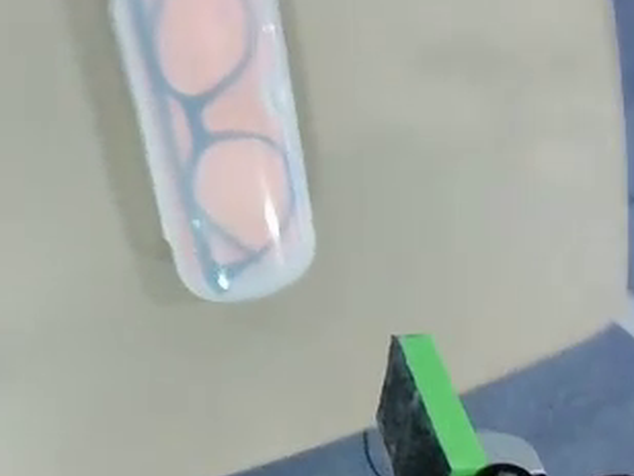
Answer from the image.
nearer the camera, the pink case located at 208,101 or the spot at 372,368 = pink case located at 208,101
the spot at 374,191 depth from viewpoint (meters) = 0.341
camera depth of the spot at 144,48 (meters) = 0.282
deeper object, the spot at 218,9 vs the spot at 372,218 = spot at 372,218
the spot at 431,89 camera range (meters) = 0.330
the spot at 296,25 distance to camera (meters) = 0.301
